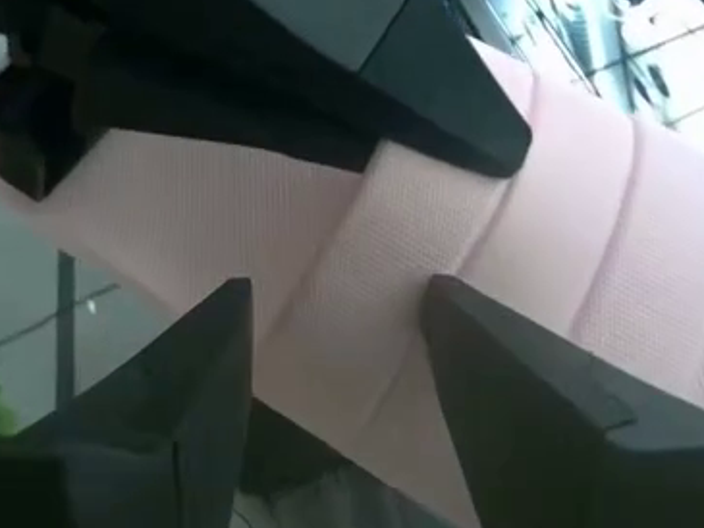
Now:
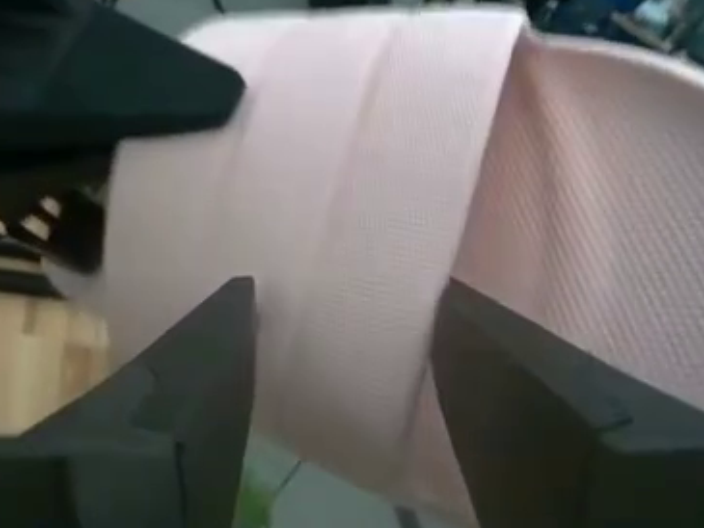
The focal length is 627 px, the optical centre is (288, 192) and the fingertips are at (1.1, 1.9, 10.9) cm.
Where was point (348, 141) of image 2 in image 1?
[608, 236]
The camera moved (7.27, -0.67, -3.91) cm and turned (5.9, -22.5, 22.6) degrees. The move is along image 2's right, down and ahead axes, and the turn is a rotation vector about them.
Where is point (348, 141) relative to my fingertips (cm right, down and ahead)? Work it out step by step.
Match in image 1: (608, 236)
Lens distortion: small
Corrected for the turn = (608, 236) rotated by (-5.9, 22.5, -22.6) degrees = (1020, 94)
Shift in x = 1020 − 348 = 672 px
Pixels from centre = 1020 − 288 = 732 px
Depth = (focal length × move right − pixels from centre × move ahead) / shift = (627 × 7.27 − 732 × (-3.91)) / 672 = (4558.29 − (-2862.12)) / 672 = 7420.41 / 672 = 11.0 cm
Right of the camera = (x − centre x) × depth / focal length = (348 − 288) × 11.0 / 627 = 1.1 cm
Down from the camera = (y − centre y) × depth / focal length = (141 − 192) × 11.0 / 627 = -0.9 cm
Offset = (right, down, depth) − fingertips = (1.1, -0.9, 11.0) − (1.1, 1.9, 10.9) = (0.0, -2.8, 0.1) cm
Would closing now pinch that exact spot? no
